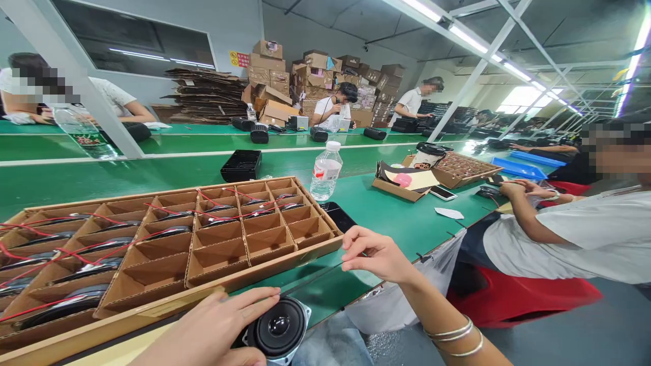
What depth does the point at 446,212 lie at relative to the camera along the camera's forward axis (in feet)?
1.655

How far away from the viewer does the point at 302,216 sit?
0.372 metres

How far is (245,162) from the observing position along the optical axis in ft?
2.131

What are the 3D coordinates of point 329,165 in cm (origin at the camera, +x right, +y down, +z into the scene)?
(1.2, -5.6, 38.2)

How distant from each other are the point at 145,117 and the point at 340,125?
1452 mm

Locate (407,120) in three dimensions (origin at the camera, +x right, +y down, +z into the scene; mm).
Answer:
(1002, -1000, 1902)

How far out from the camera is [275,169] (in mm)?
654

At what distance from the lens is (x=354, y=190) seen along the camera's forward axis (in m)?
0.549

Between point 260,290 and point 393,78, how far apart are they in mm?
5431

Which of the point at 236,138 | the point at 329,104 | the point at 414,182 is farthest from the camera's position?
the point at 329,104

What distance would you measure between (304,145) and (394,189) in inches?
42.18

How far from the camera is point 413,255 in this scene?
0.344m

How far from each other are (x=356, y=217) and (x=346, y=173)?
13.25 inches

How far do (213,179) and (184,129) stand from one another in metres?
0.889

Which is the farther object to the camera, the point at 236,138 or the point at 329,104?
the point at 329,104

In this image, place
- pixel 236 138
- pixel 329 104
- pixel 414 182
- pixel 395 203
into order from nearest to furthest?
pixel 395 203 < pixel 414 182 < pixel 236 138 < pixel 329 104

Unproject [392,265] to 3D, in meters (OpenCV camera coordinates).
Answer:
(0.085, 0.137, 0.198)

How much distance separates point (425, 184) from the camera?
22.02 inches

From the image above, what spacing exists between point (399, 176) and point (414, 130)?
1823 mm

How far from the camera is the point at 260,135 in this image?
91.0 cm

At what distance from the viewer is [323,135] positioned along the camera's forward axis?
1095 millimetres
